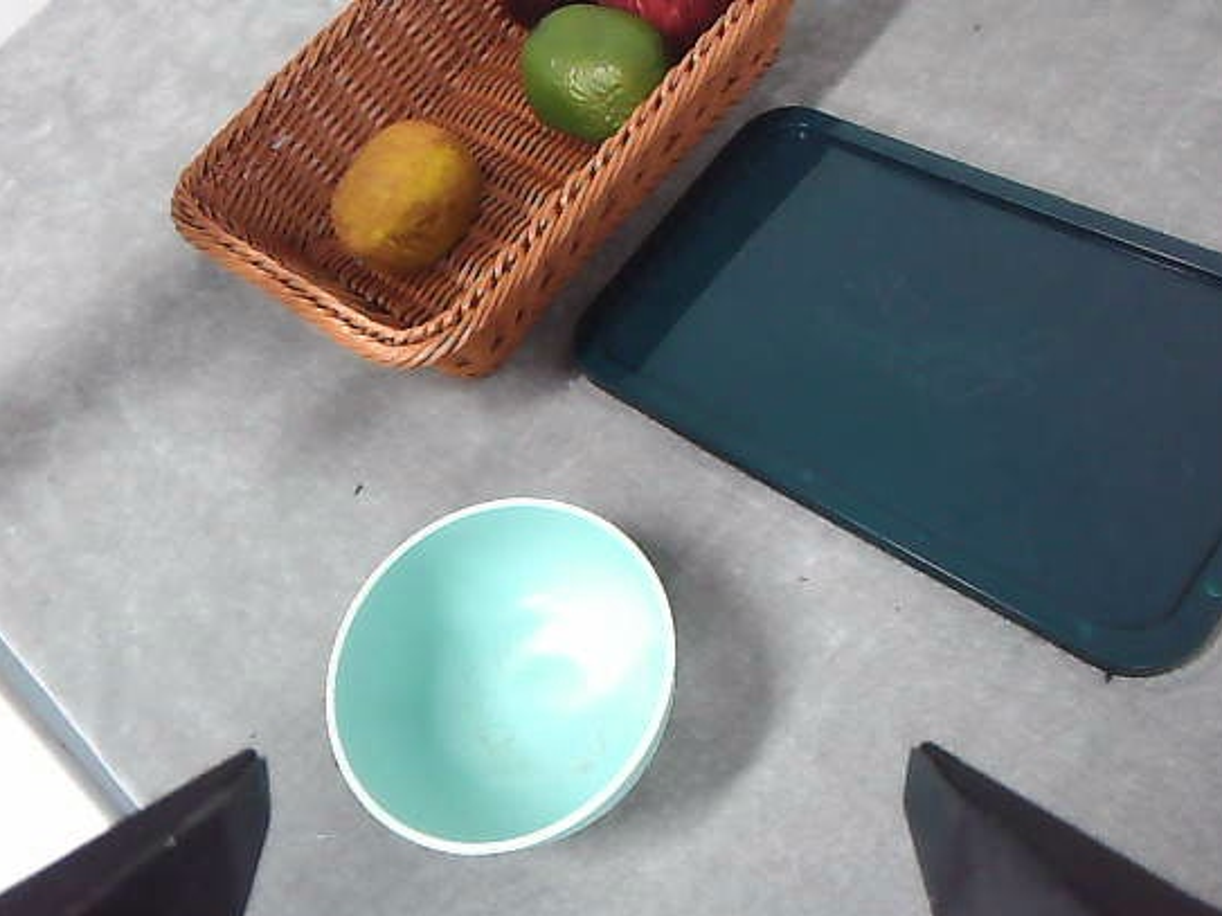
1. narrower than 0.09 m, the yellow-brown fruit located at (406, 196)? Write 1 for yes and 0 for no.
1
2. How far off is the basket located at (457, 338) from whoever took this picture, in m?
~0.390 m.
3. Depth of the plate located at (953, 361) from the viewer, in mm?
~392 mm.
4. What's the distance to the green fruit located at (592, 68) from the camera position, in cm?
~43.9 cm.
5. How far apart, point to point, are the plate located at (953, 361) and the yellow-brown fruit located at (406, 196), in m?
~0.241 m.
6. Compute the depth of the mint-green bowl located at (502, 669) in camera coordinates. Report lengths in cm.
~38.8 cm.
